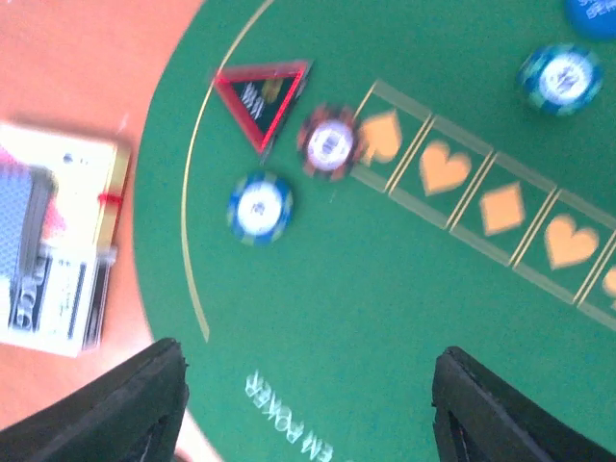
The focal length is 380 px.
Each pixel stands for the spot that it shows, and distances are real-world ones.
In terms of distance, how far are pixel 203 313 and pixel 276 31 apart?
194mm

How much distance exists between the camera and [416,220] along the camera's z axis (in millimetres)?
240

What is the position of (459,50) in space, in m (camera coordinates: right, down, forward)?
(0.098, -0.117, 0.244)

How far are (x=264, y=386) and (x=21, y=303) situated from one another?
16.2 cm

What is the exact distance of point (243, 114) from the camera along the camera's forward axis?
0.241 metres

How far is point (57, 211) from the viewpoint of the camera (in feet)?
0.774

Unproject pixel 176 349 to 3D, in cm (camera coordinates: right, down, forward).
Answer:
(-3.1, 2.8, 8.7)

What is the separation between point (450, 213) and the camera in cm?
23.9

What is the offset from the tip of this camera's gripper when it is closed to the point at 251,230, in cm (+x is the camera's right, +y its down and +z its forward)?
(-3.6, -3.4, 13.7)

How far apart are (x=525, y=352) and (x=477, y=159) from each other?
12.4cm

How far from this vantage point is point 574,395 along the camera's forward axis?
0.750 ft

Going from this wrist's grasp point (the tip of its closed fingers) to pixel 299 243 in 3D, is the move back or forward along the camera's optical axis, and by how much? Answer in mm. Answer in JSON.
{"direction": "forward", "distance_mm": 149}

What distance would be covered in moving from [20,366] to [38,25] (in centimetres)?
23.9

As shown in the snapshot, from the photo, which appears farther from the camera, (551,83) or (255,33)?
(255,33)

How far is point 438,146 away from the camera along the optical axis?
241mm

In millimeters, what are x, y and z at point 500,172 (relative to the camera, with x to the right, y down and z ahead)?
(122, -37, 238)

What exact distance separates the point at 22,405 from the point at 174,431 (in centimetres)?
24.1

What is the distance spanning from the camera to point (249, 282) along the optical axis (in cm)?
24.5

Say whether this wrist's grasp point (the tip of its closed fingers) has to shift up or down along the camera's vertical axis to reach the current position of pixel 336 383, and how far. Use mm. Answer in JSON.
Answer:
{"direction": "down", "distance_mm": 63}

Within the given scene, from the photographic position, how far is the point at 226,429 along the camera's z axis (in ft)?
0.792

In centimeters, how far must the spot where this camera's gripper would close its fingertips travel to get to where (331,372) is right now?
15.5

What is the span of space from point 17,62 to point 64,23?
0.140ft

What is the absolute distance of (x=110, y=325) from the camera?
0.252 metres
